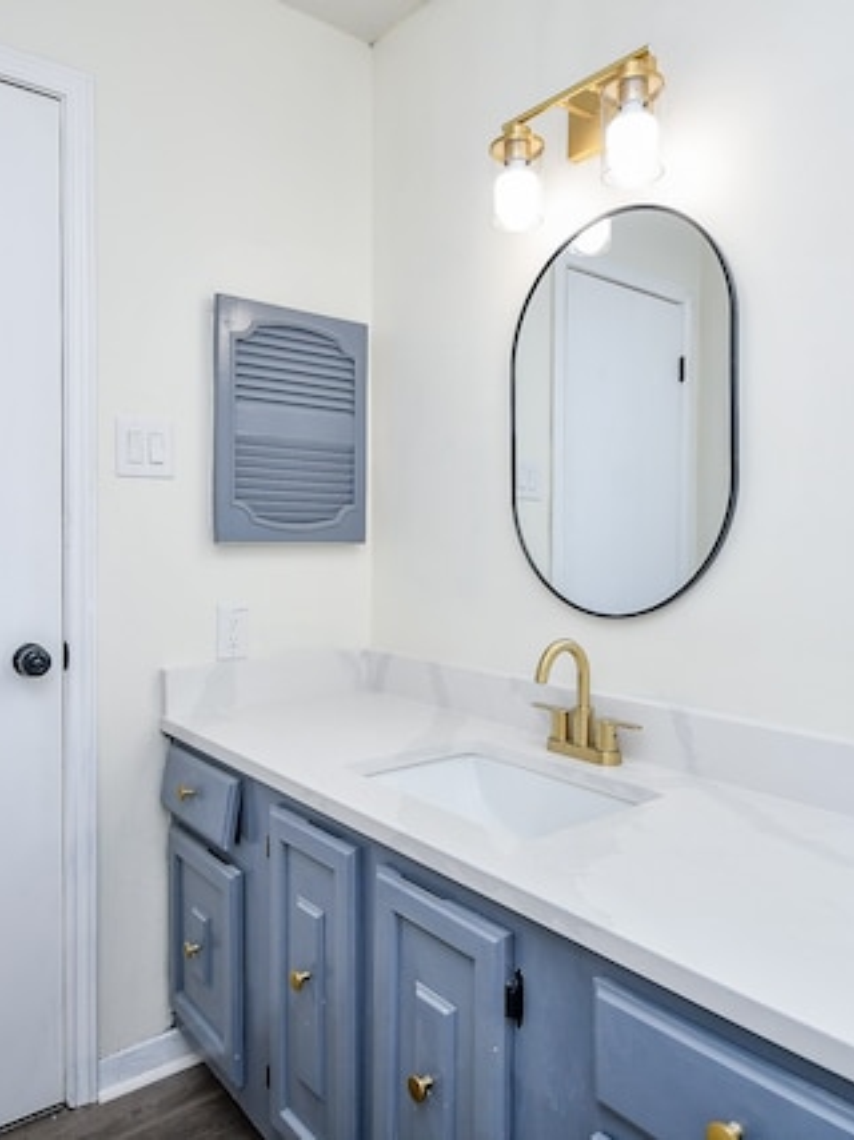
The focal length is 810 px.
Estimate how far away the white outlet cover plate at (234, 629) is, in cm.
188.8
